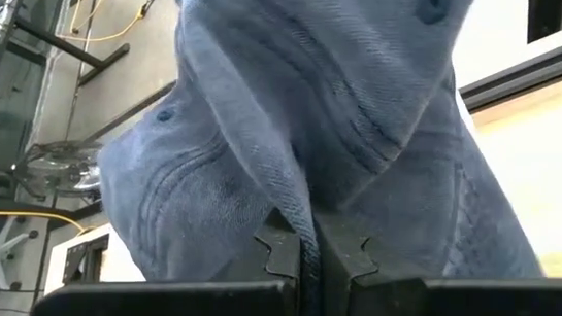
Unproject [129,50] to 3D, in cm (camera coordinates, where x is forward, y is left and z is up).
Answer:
(271.9, 126.5, 89.5)

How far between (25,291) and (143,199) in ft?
10.177

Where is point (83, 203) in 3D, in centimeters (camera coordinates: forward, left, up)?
(230.8, 139.2, -31.8)

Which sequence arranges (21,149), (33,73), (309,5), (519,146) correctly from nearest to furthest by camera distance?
(309,5) < (519,146) < (21,149) < (33,73)

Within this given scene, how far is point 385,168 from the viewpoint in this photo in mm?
102

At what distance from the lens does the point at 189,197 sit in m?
0.106

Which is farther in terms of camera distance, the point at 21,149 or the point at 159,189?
the point at 21,149

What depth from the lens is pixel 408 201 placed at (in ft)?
0.363

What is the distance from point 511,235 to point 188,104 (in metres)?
0.119

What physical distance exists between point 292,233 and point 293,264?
14mm

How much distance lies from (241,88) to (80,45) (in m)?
3.920

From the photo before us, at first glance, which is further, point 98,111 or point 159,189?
point 98,111

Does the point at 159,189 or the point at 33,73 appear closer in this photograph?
the point at 159,189

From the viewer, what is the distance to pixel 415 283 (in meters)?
0.039

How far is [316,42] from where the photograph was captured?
3.89 inches

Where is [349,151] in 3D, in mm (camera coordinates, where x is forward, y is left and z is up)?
(101, -20, 2)

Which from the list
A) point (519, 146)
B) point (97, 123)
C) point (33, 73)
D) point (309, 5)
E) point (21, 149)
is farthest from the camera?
point (33, 73)

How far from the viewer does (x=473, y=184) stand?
11.4 centimetres

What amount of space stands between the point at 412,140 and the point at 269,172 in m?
0.054

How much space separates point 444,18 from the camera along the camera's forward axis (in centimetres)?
9.9

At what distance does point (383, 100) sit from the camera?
0.323ft

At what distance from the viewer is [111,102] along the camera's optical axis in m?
2.603

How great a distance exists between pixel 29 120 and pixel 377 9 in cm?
421.1
